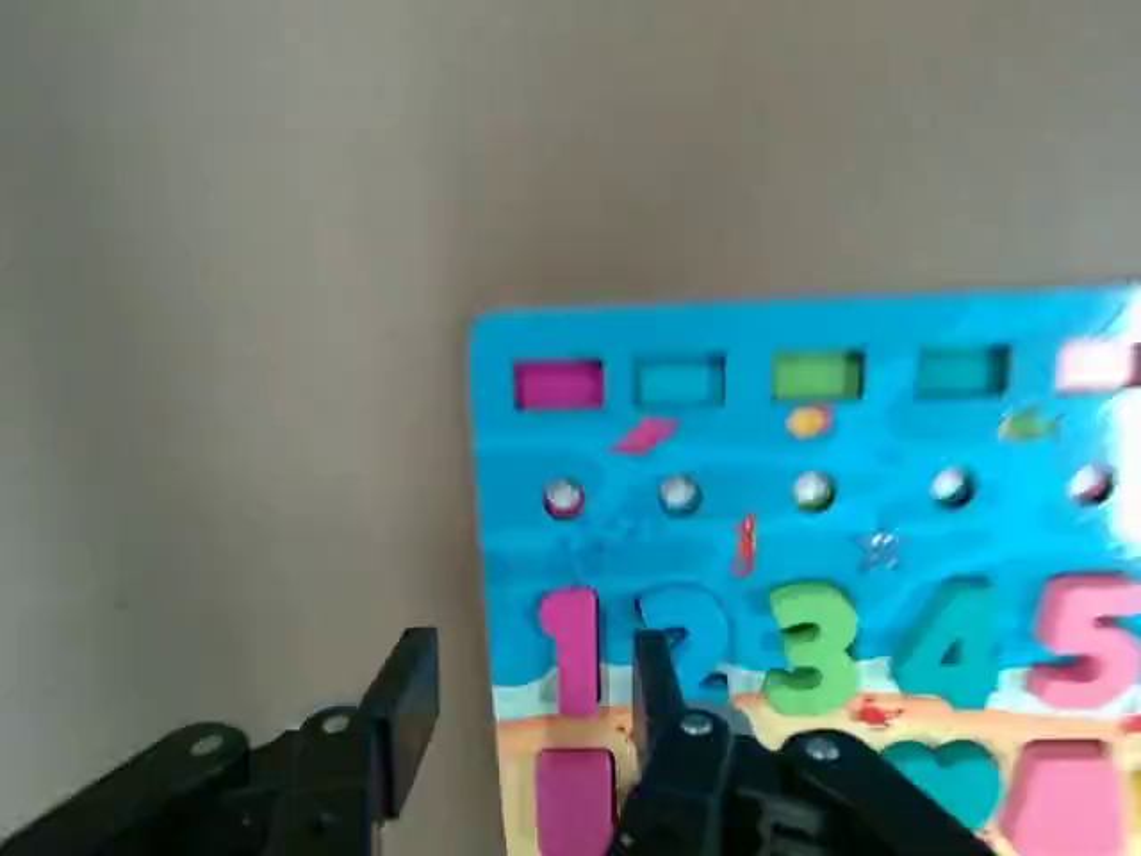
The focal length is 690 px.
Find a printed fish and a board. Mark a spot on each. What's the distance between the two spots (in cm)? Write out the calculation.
Printed fish: pixel (1024, 423), depth: about 17.5 cm
Board: pixel (865, 503), depth: about 18.0 cm
Gap across the image: about 4.4 cm
Depth gap = 18.0 - 17.5 = 0.5 cm
Total distance = sqrt(gap across the image^2 + depth gap^2) = sqrt(4.4^2 + 0.5^2) = 4.4 cm
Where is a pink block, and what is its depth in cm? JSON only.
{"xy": [573, 776], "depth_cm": 19.5}
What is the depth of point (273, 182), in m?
0.19
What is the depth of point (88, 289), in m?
0.20
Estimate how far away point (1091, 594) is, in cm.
17.9
